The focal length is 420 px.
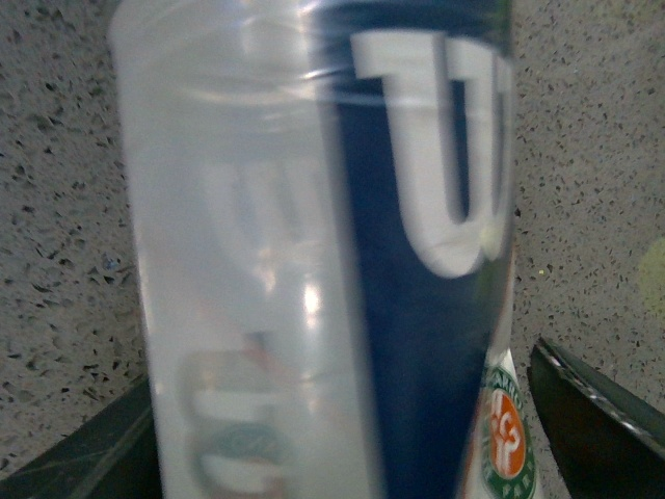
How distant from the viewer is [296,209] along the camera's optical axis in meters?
0.072

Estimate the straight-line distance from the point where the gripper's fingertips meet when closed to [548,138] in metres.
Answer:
0.113

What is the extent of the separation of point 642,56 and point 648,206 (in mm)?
67

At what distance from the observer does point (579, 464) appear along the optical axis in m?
0.081

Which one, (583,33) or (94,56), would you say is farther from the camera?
(583,33)

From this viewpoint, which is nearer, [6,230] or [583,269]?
[6,230]

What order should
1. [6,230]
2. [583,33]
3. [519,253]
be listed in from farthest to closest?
1. [583,33]
2. [519,253]
3. [6,230]

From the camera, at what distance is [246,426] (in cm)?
6.7

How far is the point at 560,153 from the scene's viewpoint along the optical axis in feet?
0.514

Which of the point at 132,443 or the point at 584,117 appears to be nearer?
the point at 132,443

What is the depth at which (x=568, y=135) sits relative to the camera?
159 mm

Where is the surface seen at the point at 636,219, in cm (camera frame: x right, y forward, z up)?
(12.5, 16.9, 1.4)

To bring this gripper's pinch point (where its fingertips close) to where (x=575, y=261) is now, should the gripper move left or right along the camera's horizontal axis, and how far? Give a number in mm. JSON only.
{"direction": "right", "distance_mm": 83}

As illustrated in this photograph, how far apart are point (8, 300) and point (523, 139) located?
0.529ft

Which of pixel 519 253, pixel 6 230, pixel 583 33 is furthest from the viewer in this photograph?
pixel 583 33

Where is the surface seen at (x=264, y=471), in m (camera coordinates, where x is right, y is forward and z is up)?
(-0.011, 0.065, -0.034)

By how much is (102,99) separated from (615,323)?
0.612ft

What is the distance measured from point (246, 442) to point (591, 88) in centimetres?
18.3

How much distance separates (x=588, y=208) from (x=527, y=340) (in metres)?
0.059

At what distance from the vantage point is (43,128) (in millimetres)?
88

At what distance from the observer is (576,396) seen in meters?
0.081

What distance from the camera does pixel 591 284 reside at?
15.7cm

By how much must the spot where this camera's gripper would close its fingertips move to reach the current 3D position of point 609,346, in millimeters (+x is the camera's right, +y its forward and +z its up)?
(99, 58, -13)

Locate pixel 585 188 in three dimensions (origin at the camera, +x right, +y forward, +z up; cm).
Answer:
(9.8, 16.0, 2.6)

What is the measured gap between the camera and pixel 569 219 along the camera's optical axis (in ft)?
0.510

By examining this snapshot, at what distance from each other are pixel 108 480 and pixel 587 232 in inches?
6.66

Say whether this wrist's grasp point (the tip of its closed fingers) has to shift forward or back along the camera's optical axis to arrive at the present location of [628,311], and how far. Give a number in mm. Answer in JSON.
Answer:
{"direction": "forward", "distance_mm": 63}
